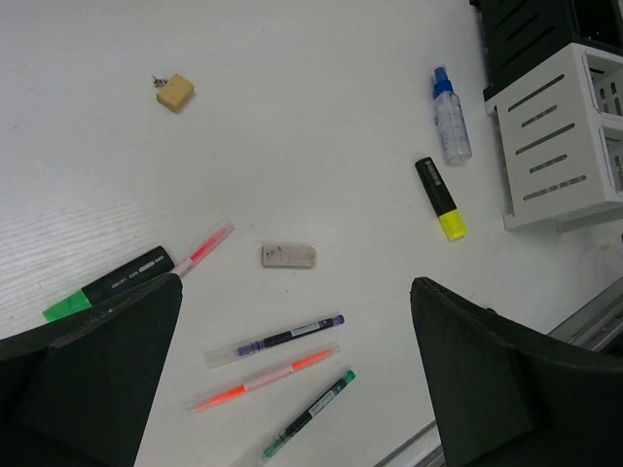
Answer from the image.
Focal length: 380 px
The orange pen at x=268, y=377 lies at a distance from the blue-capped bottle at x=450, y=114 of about 380 mm.
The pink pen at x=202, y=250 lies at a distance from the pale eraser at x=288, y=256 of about 82 mm.
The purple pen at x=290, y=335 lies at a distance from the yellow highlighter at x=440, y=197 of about 243 mm.
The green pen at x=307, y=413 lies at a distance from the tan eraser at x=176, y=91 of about 335 mm.
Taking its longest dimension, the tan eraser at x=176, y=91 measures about 35 mm.
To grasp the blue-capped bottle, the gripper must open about 32 mm.
